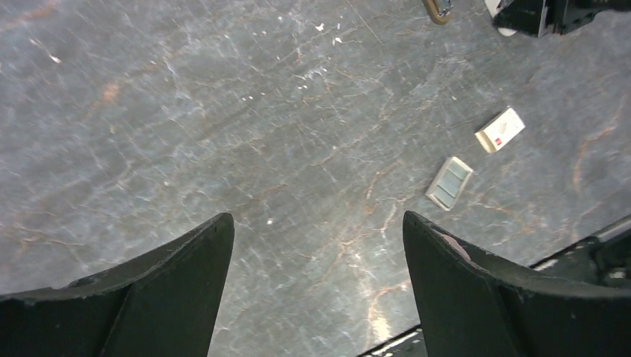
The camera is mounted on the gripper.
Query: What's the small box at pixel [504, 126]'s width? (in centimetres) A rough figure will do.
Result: 3
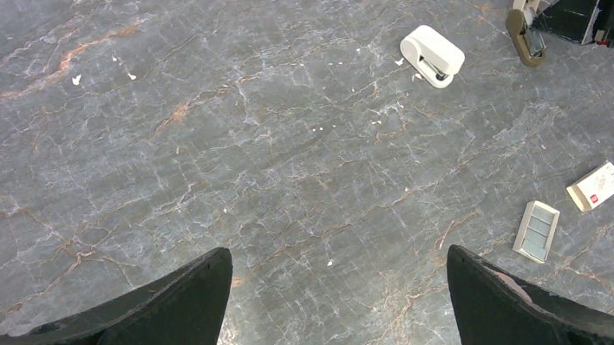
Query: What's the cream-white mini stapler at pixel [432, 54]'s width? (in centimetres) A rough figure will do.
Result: 4
